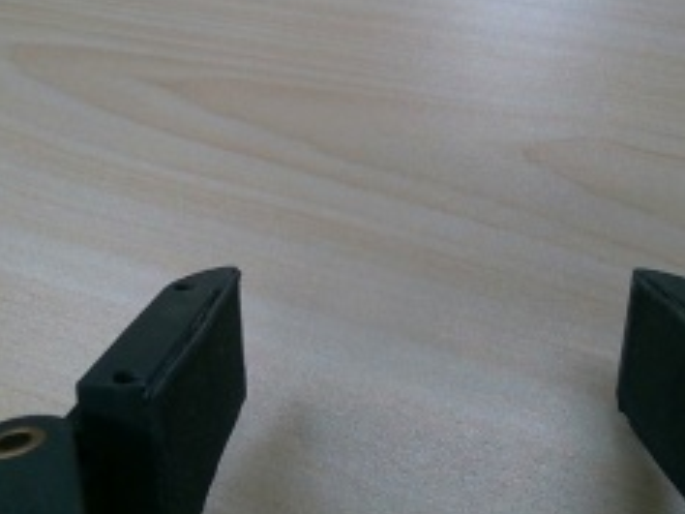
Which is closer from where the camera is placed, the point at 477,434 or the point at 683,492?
the point at 683,492

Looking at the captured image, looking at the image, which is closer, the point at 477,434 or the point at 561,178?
the point at 477,434

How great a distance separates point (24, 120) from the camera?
0.166 meters

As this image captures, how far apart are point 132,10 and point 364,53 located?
0.238 ft

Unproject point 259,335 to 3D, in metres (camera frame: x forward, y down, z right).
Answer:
(0.124, 0.015, -0.016)

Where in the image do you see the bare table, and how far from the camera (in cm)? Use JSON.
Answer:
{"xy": [370, 94], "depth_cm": 15.6}

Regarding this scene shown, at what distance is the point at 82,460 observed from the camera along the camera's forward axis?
6.6cm

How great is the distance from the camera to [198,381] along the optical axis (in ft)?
0.252

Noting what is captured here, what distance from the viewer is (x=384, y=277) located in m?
0.127

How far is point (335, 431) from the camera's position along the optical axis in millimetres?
111

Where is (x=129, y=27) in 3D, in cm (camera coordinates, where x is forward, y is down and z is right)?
(18.3, -6.5, -6.0)

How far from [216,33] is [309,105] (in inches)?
1.63

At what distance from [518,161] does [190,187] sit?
0.244 ft

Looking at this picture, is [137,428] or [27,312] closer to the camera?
[137,428]

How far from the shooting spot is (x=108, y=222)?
0.144 meters

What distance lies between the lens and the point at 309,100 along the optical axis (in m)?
0.158

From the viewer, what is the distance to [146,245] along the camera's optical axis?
0.456 ft

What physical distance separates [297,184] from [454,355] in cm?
5.4
